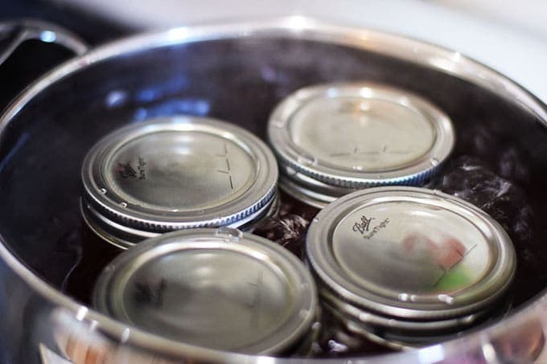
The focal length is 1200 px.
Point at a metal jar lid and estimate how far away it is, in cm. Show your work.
Location: (211, 291)
Edge pixels: (98, 280), (315, 302)
Size in the image = sqrt((315 - 98)**2 + (302 - 280)**2) = 218 px
True size ~ 7.2 cm
Depth = focal length * true size / size in the image = 1200 * 7.2 / 218 = 39.6 cm
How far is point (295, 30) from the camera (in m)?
0.518
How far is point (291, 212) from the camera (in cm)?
45.2
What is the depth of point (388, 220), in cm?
43.0
